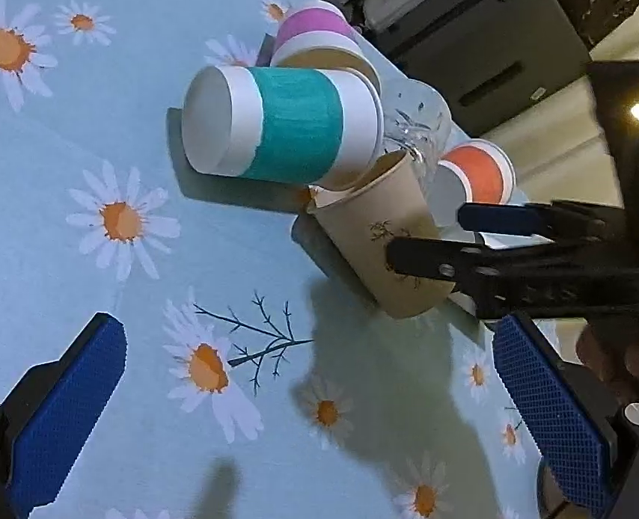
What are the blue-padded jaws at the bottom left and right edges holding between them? Nothing, they are open
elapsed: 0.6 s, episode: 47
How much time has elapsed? 0.6 s
Depth comparison between the point at (454, 182) and the point at (274, 381): which is farther? Use a full sentence. Looking at the point at (454, 182) and the point at (274, 381), the one further back is the point at (454, 182).
Tell me which of the point at (159, 413) and the teal-banded cup at (281, 123) is more distant from the lens. Use a full sentence. Between the point at (159, 413) and the teal-banded cup at (281, 123), the object deeper in the scene is the teal-banded cup at (281, 123).
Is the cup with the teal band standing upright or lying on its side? The teal-banded cup is lying on its side.
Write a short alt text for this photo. Several cups sit on a light blue daisy-patterned tablecloth, with black and blue gripper jaws in view.
Depth of the point at (7, 2) from the viewer? Use a full sentence. From the viewpoint of this photo, the point at (7, 2) is 16.9 cm away.
Guess how far the point at (347, 372) is from the lens. Tell me briefly. The point at (347, 372) is at a depth of 26.3 cm.
